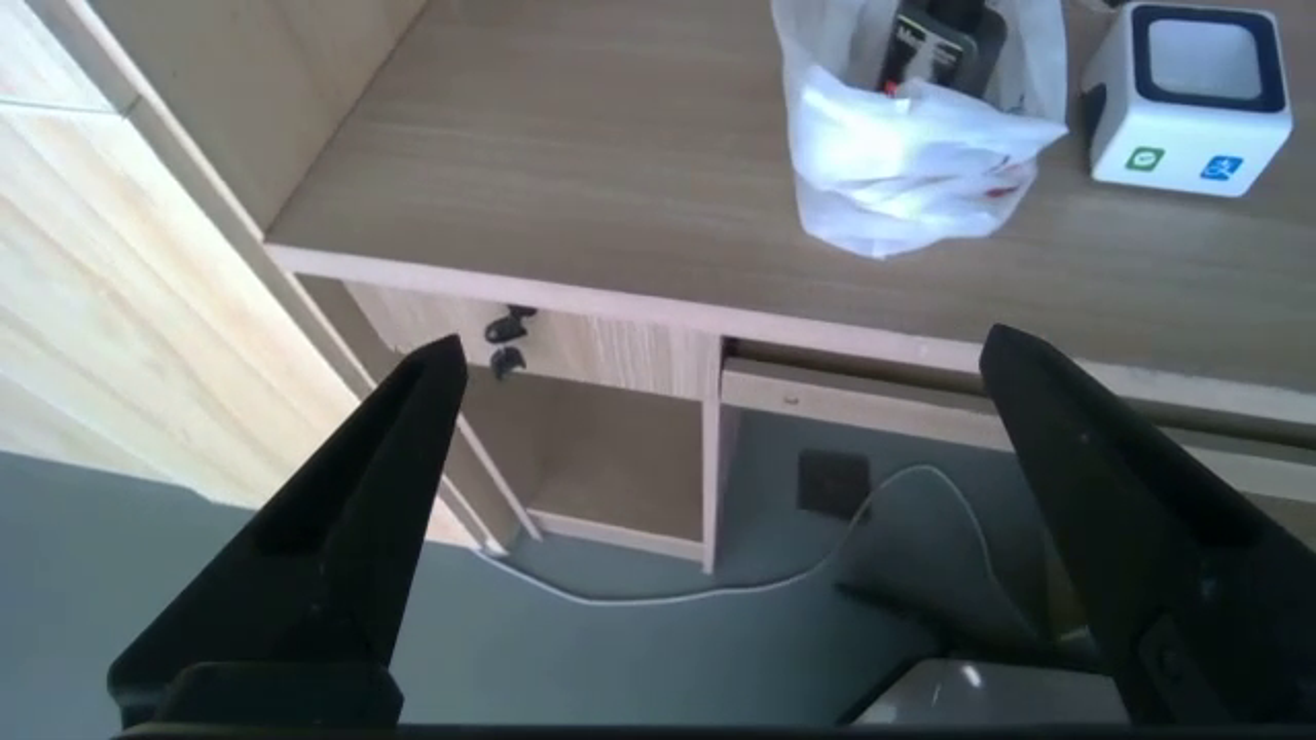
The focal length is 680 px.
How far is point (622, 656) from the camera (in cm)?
96.0
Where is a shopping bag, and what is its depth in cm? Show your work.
Location: (903, 124)
Edges: (790, 128), (1064, 128)
Size in pixels = 1064 − 790 = 274 px
Real size ≈ 15.3 cm
Distance = focal length × real size ÷ size in pixels = 680 × 15.3 ÷ 274 = 38.0 cm
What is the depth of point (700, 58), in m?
0.539
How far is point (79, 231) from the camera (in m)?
0.454
